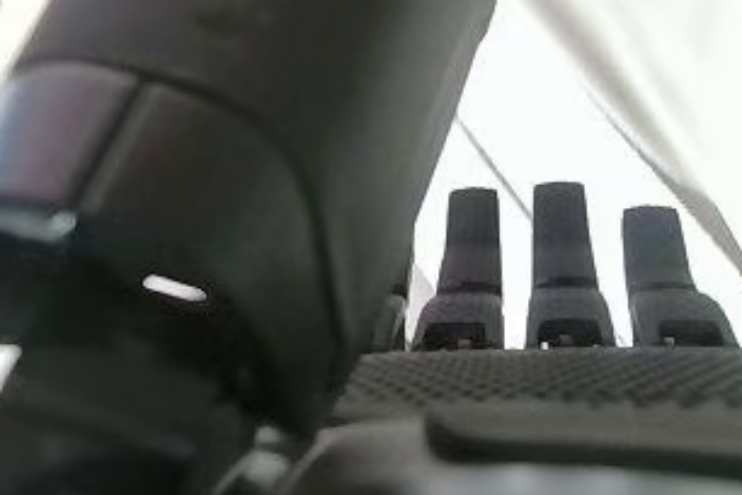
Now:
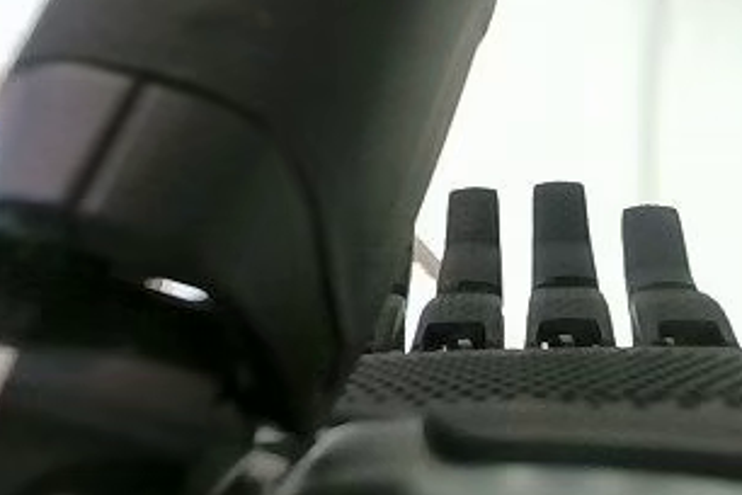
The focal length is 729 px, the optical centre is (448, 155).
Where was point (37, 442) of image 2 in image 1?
on the gripper
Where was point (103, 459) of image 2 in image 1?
on the gripper
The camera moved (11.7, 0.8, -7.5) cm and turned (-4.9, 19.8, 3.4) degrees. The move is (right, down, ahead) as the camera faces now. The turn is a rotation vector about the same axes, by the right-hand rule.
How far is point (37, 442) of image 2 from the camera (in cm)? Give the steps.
In image 1: it moves with the camera, so can't triangulate
Depth ~ 5.0 cm
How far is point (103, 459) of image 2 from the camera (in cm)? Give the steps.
In image 1: it moves with the camera, so can't triangulate
Depth ~ 5.0 cm
